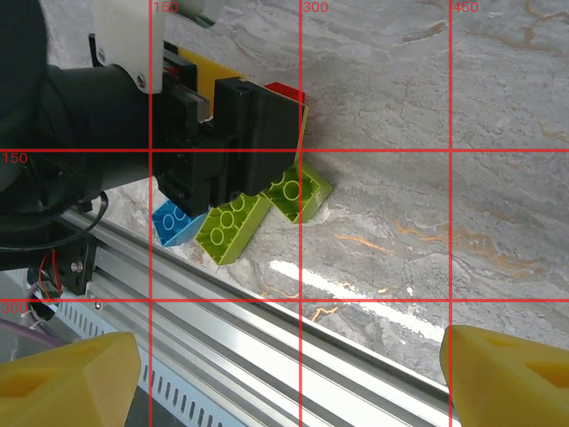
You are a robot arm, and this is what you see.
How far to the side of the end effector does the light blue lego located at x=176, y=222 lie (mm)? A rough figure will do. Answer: Left 90 mm
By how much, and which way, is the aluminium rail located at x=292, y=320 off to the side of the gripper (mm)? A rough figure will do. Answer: Right 5 mm
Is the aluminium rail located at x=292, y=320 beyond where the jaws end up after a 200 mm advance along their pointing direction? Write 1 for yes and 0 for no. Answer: 0
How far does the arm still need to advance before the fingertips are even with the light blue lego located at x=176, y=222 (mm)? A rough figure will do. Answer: ~186 mm
